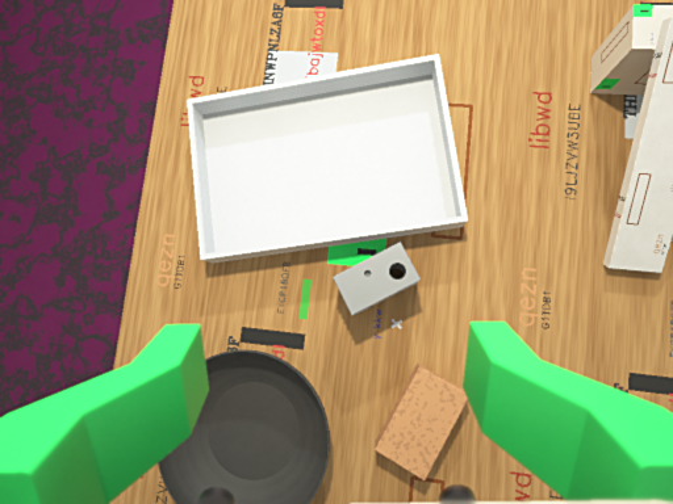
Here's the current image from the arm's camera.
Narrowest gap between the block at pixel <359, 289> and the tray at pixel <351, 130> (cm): 1.3
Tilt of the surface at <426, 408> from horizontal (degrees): 0
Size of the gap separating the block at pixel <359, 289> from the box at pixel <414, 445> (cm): 6.2
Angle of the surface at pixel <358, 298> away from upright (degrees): 90
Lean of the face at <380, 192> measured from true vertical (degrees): 90
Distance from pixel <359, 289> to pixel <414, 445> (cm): 13.4
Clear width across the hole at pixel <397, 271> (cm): 1.4
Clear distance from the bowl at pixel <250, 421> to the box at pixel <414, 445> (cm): 3.7
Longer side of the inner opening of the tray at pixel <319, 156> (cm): 22.8
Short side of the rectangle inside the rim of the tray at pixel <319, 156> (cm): 14.6
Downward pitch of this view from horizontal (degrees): 80
